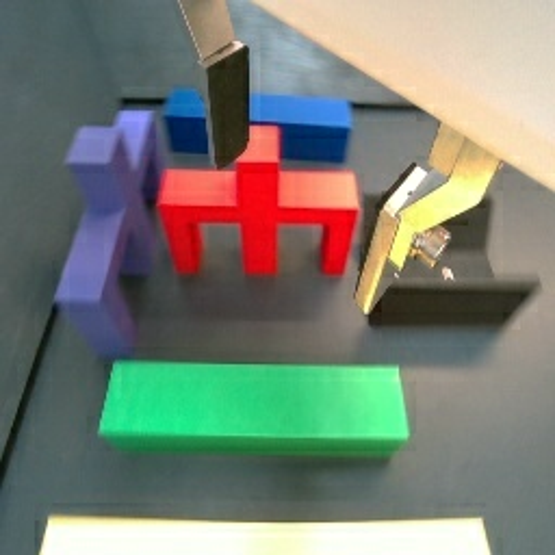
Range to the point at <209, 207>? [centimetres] That's 26.1 cm.
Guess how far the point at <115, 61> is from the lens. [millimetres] Its depth is about 414 mm.
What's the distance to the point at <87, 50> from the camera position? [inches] Somewhere near 15.6 in.
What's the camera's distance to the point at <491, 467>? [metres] 0.242 m from the camera.
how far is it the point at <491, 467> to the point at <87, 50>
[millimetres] 506 mm or so.
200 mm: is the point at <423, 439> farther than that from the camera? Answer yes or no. yes
